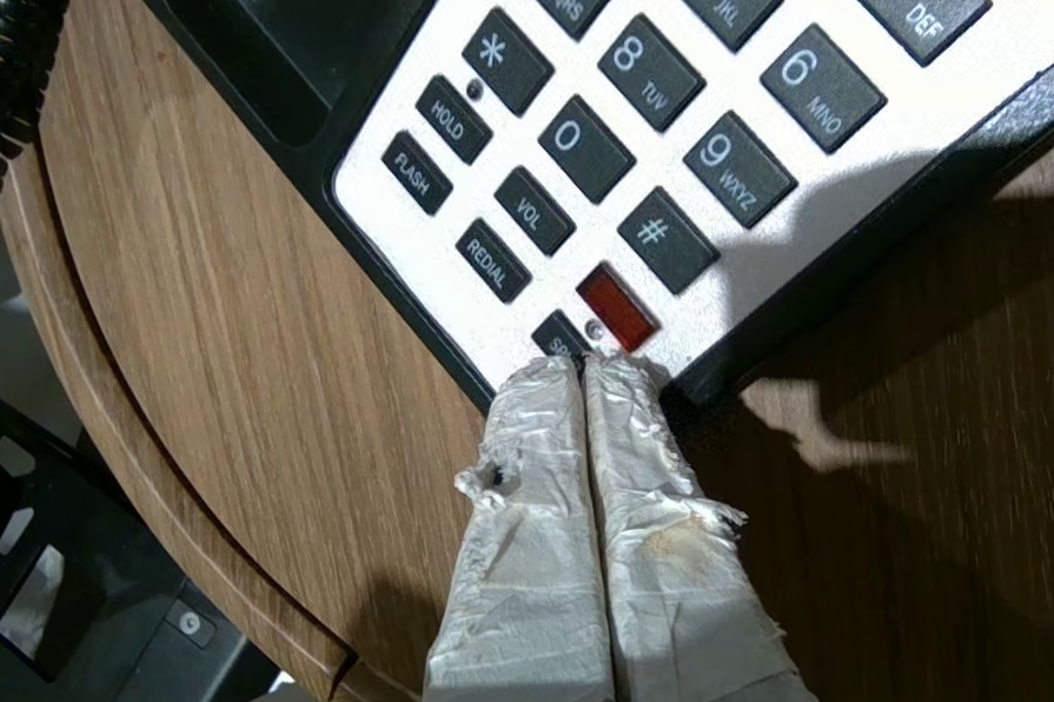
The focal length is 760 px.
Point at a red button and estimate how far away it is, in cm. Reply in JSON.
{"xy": [618, 309], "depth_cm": 12.8}
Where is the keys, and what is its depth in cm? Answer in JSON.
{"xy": [651, 74], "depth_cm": 11.3}
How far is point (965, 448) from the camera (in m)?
0.144
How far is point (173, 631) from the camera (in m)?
0.410
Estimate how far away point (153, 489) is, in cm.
23.2
